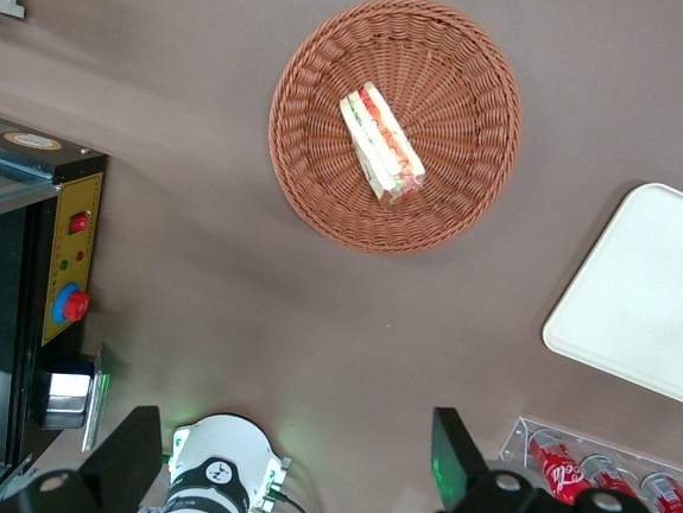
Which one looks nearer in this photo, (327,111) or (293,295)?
(327,111)

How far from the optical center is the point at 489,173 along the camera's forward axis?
568 mm

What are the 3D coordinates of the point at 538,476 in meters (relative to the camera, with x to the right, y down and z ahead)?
(0.309, 0.345, 0.715)

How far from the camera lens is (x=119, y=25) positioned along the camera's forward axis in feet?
1.876

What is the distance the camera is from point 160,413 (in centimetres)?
76.3

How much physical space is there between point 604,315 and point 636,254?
0.314 ft

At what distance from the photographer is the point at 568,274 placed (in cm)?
64.8

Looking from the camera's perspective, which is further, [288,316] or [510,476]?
[288,316]

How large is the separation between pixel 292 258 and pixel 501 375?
1.205 feet

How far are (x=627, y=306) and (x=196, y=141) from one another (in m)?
0.643

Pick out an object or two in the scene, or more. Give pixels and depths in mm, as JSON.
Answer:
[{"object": "cream-beige tray", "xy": [646, 302], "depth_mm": 653}, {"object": "sandwich", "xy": [381, 145], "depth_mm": 505}, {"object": "round reddish-brown wicker basket", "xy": [309, 166], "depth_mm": 599}]

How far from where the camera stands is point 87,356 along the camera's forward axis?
725 mm

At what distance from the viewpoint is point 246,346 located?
0.713 metres

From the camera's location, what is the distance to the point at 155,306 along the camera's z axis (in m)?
0.698

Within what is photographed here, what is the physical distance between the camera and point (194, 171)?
24.67 inches

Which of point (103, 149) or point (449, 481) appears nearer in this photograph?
point (449, 481)

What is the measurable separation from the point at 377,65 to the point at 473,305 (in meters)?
0.354

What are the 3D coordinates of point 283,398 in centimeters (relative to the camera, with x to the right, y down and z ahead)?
(-9.5, 23.1, 74.2)
